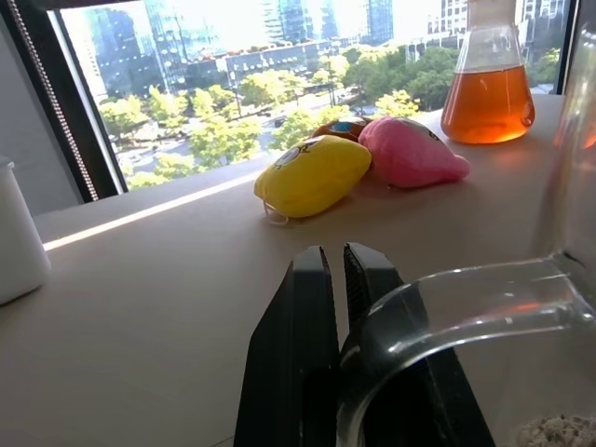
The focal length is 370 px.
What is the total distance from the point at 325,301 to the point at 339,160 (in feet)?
0.74

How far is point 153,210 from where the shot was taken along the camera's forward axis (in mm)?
386

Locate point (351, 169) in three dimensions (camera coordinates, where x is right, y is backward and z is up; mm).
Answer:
(40, -288, 43)

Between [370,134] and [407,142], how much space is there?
3.3 cm

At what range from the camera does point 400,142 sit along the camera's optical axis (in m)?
0.30

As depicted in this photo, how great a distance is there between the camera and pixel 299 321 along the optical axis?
0.07 m

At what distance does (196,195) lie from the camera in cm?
40.7

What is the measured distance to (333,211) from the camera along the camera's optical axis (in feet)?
1.00

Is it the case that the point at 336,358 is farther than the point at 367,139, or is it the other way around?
the point at 367,139

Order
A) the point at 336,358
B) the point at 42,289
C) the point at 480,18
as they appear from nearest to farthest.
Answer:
1. the point at 336,358
2. the point at 42,289
3. the point at 480,18

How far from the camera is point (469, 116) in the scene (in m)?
0.38

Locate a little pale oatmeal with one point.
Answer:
(559, 432)

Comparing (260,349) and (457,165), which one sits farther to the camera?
(457,165)

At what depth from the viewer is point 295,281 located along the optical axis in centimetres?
7.5

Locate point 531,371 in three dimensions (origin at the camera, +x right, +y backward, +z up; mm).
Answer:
(75, -121, -47)

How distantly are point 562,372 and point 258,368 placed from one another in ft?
0.36

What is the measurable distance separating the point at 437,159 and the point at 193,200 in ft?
0.79

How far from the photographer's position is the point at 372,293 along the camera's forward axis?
7.5 centimetres
